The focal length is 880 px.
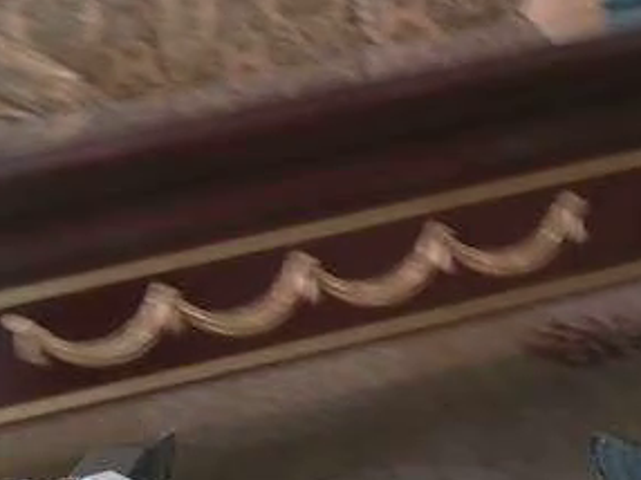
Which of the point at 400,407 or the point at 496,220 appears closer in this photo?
the point at 496,220

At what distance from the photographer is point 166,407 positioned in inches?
57.36

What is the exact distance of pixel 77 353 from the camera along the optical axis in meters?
0.678

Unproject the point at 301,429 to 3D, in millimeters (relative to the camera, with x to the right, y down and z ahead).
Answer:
(-27, 276, 1276)

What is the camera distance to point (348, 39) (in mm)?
2313

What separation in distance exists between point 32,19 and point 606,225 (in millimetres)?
1966

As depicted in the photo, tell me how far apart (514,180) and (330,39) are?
1.747m

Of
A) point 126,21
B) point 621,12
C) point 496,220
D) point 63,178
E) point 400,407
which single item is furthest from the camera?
point 126,21

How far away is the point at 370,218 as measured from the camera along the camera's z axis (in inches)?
26.60

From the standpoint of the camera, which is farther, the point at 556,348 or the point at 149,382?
the point at 556,348

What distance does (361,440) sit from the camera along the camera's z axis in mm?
1204

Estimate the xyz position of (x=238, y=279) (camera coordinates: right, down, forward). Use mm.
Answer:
(-62, 30, 677)

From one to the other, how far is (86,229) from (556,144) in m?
0.363

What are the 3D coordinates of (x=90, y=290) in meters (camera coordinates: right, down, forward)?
(-0.173, 0.038, 0.666)

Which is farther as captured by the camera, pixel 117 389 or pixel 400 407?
pixel 400 407

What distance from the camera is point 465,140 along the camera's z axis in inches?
26.20

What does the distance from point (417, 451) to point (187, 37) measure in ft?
5.048

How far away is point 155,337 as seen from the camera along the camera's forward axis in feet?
2.238

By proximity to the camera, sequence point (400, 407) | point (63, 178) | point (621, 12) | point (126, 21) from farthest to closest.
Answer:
point (126, 21)
point (400, 407)
point (621, 12)
point (63, 178)

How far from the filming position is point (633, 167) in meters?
0.690

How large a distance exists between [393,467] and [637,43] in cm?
65.8

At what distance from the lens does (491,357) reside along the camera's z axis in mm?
1388

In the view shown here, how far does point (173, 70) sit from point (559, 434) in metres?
1.580
